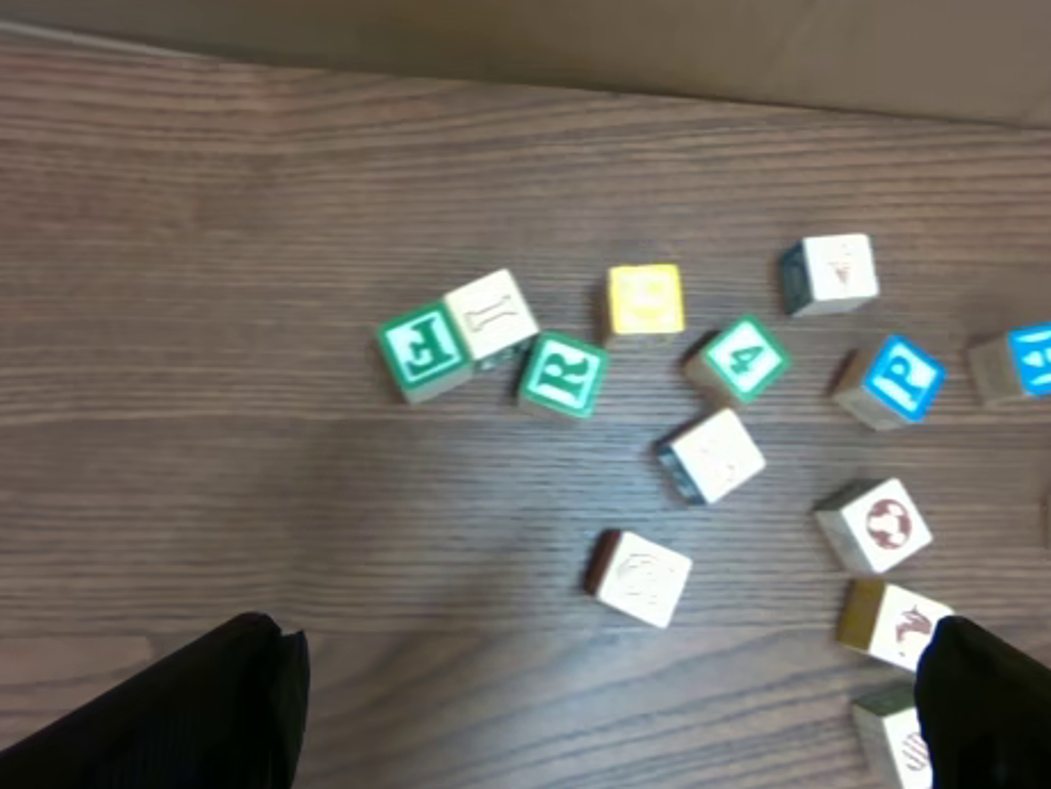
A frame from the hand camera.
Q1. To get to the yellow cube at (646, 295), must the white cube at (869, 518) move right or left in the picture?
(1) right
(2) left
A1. 2

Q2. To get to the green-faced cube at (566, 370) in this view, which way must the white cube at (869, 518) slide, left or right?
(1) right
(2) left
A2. 2

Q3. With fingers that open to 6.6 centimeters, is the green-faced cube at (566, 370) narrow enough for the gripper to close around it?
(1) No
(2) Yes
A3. 2

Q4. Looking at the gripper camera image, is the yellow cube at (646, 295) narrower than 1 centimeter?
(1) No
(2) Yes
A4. 1

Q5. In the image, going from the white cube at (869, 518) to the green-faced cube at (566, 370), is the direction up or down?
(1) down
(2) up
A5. 2

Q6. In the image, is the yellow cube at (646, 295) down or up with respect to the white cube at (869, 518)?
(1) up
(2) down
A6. 1

